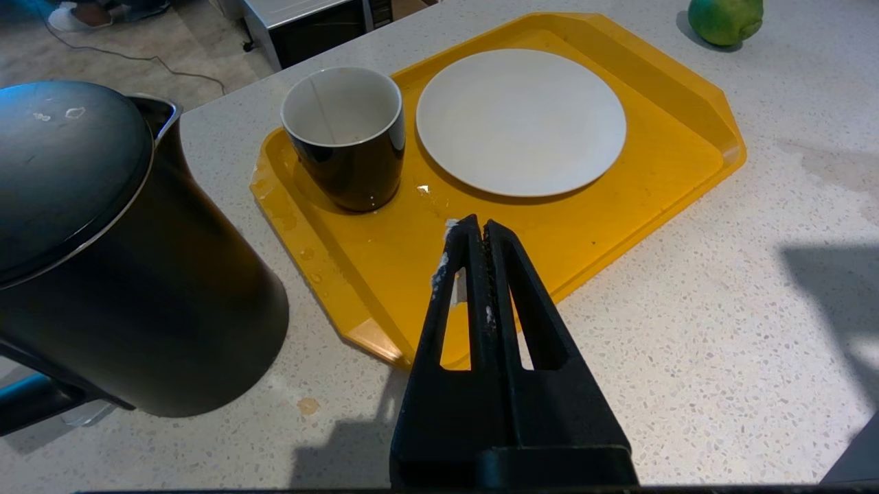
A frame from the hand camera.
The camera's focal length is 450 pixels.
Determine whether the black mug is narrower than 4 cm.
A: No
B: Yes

A: No

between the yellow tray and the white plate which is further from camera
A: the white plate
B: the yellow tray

A: the white plate

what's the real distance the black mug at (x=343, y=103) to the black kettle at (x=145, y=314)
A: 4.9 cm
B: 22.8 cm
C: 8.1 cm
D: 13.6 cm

B: 22.8 cm

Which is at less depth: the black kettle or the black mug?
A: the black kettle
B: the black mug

A: the black kettle

